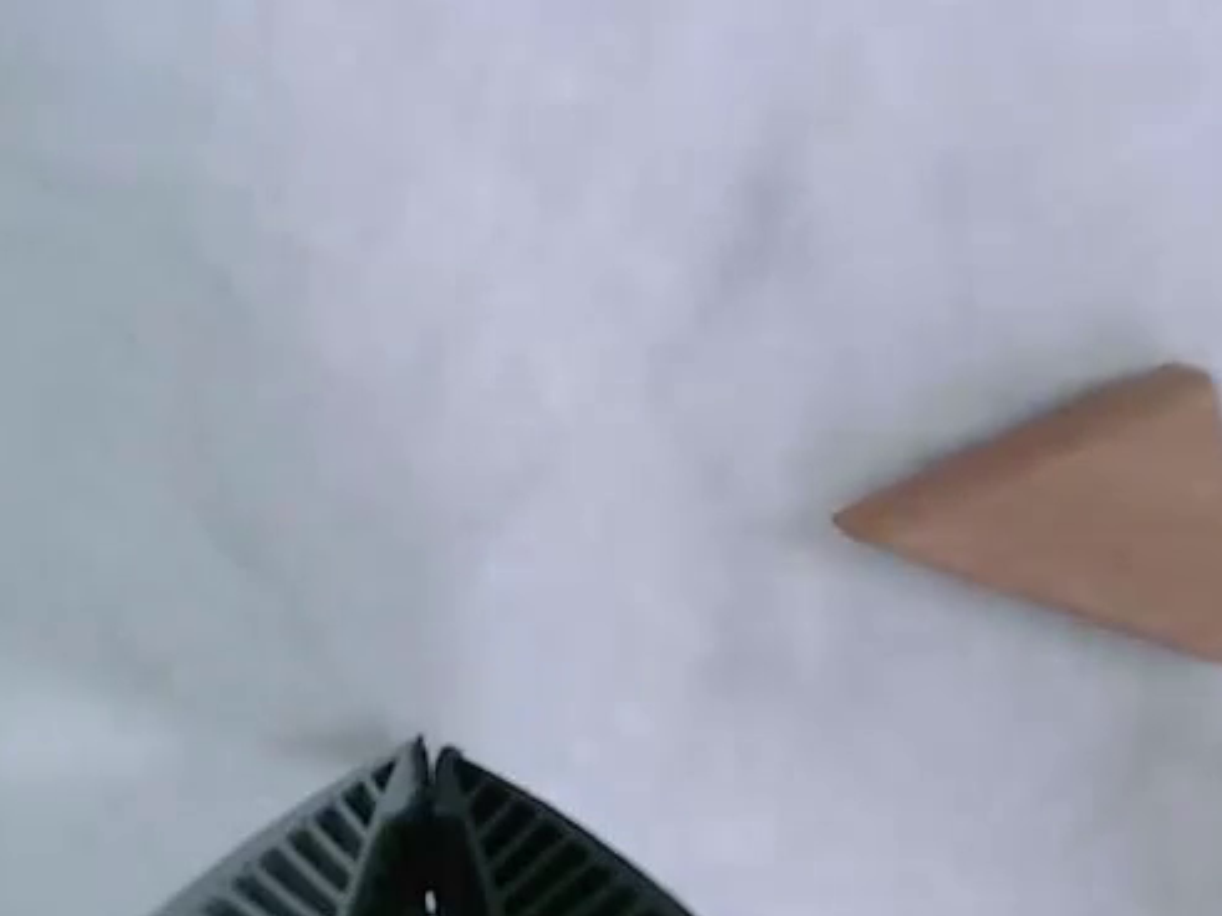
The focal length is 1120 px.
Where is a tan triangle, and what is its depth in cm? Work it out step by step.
Position in the image: (1101, 514)
Edge pixels: (1057, 609), (1133, 380)
Apparent size = √((1133 - 1057)² + (609 - 380)²) = 241 px
Physical size ≈ 2.3 cm
Distance from the camera = focal length × physical size / apparent size = 1120 × 2.3 / 241 = 10.7 cm
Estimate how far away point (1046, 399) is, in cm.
10.9
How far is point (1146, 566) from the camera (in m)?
0.11
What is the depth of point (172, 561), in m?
0.12
